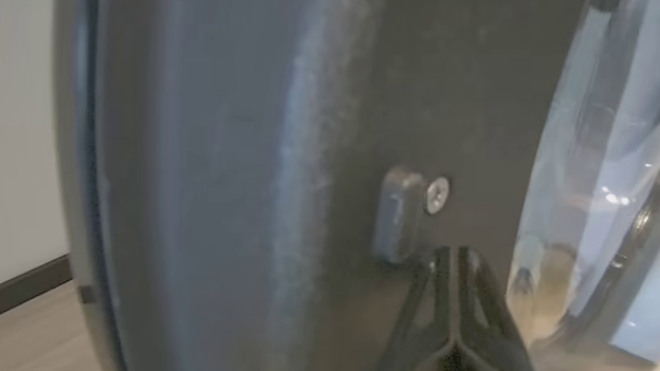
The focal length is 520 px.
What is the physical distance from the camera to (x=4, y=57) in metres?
0.802

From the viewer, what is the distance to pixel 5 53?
800 millimetres

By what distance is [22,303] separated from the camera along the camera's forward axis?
3.011 feet

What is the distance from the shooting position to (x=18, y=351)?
82.1 centimetres

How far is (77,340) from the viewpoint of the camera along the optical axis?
817mm
